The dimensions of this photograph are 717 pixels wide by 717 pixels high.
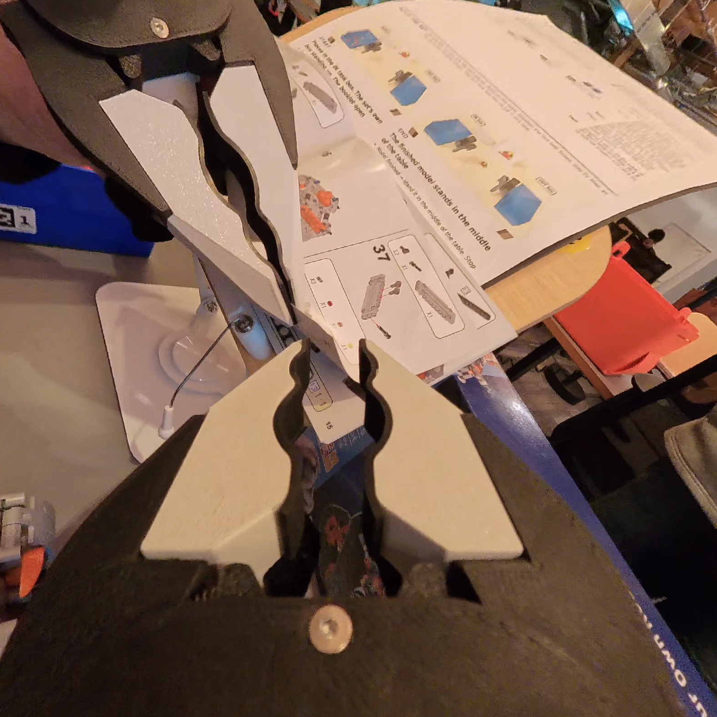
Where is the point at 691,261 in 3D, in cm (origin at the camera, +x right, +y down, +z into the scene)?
(438.0, -125.0, 525.0)

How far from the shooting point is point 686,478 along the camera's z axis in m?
0.600

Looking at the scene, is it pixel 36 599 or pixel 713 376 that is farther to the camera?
pixel 713 376

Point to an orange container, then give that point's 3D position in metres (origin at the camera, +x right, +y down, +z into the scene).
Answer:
[620,320], at (0.918, -0.126, 1.372)

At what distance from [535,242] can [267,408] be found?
20.6 centimetres

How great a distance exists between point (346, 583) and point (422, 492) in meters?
0.255

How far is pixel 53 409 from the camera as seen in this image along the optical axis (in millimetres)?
281

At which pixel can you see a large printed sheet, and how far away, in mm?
(535,98), 294 mm

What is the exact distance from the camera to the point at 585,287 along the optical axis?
8.78 inches

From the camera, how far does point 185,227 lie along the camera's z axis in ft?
0.458

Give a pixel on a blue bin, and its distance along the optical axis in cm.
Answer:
[41,207], 33.6 cm

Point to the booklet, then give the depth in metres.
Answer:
[394, 301], 0.223 metres

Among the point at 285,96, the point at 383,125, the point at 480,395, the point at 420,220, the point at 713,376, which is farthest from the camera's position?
the point at 713,376

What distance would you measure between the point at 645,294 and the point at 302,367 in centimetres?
157.7

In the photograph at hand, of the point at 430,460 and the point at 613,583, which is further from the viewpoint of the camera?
the point at 430,460

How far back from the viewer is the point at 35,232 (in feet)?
1.157

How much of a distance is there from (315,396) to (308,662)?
0.163m

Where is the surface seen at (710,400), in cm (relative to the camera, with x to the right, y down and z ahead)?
(85.9, 11.0, 95.7)

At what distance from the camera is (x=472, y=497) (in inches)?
2.87

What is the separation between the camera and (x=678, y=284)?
527.3 cm

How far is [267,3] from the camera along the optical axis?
365.6 cm
